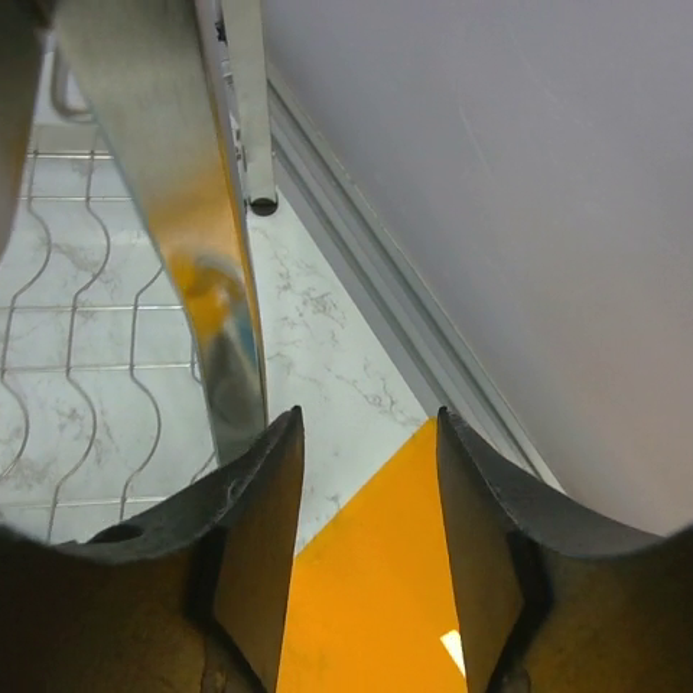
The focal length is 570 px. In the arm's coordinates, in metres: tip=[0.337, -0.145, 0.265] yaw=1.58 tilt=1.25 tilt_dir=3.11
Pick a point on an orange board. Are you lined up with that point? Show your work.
Orange board: at (371, 617)
Spot straight below the gripper: (333, 519)
Offset right in the image ≈ 0.025 m
Offset up in the image ≈ -0.060 m
Image right, in the arm's axes = (cos(yaw), sin(yaw)) = (cos(1.58), sin(1.58)) = (-0.009, 1.000)
Image up, in the arm's axes = (-sin(yaw), cos(yaw)) = (-1.000, -0.009)
Move = offset right × image right + offset up × image up = 0.025 × (-0.009, 1.000) + (-0.060) × (-1.000, -0.009) = (0.060, 0.026) m
New position = tip + move = (0.337, -0.145) + (0.060, 0.026) = (0.397, -0.119) m
Distance to move = √(0.060² + 0.026²) = 0.065 m
Lined up (within 0.02 m)? 0.065 ≥ 0.02, so no
